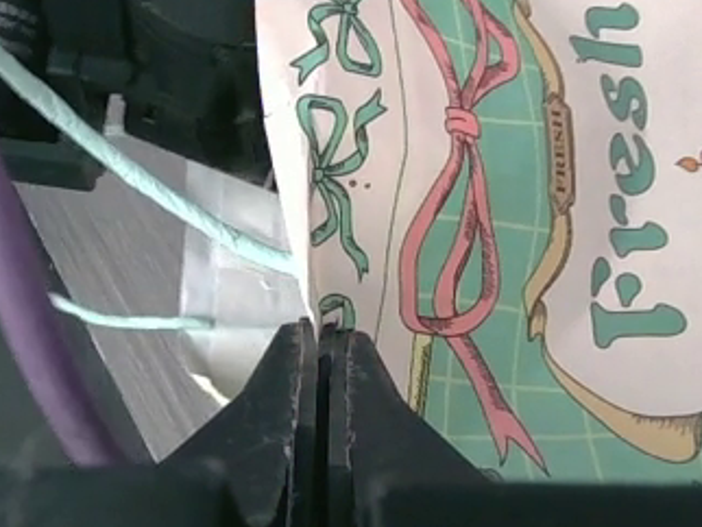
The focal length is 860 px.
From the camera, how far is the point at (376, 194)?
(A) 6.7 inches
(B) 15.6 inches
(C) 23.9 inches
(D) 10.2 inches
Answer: (A) 6.7 inches
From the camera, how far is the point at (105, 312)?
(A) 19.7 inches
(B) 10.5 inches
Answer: (A) 19.7 inches
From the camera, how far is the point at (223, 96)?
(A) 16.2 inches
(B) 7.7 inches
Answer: (B) 7.7 inches
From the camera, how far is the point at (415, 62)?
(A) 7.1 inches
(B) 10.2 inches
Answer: (A) 7.1 inches
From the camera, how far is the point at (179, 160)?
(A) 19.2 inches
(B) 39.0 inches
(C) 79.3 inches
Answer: (A) 19.2 inches
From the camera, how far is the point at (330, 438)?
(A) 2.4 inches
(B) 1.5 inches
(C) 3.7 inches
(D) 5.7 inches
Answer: (C) 3.7 inches
